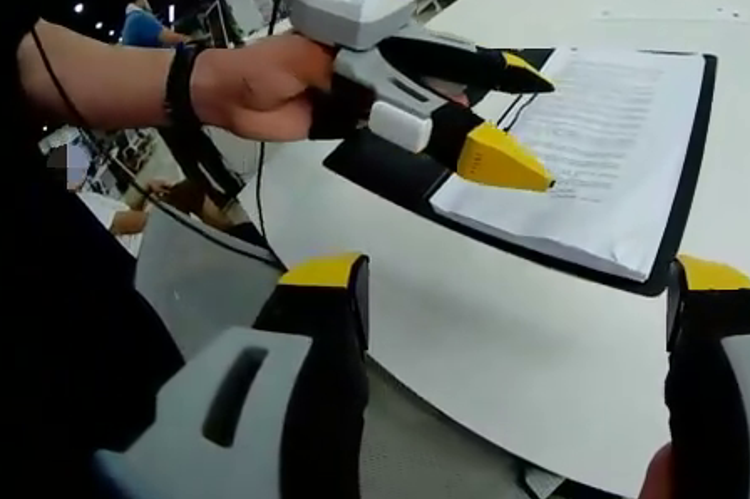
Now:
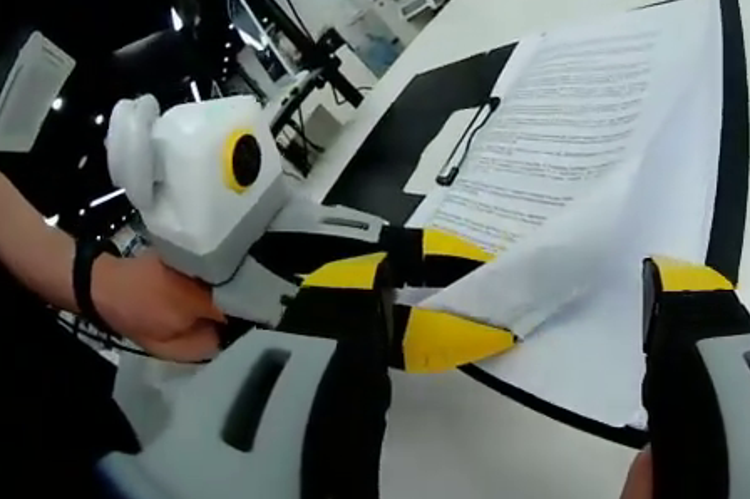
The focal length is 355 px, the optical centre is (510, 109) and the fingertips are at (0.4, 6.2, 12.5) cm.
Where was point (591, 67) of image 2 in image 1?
[610, 85]
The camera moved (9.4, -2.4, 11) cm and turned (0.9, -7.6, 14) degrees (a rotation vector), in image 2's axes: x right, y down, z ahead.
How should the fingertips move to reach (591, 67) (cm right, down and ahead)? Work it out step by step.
Match in image 1: (610, 85)
Lens distortion: small
Corrected for the turn = (610, 85) rotated by (-0.9, 7.6, -14) degrees = (654, 59)
Shift in x = 654 - 591 = 63 px
Pixels from centre = 654 - 510 = 144 px
Depth = (focal length * move right - pixels from centre * move ahead) / shift = (355 * 9.4 - 144 * 11) / 63 = (3337 - 1584) / 63 = 1753 / 63 = 27.8 cm
Right of the camera ≈ 6.6 cm
Down from the camera ≈ -3.4 cm
Offset = (right, down, depth) - fingertips = (6.6, -3.4, 27.8) - (0.4, 6.2, 12.5) = (6.2, -9.6, 15.3) cm
Between the fingers? no
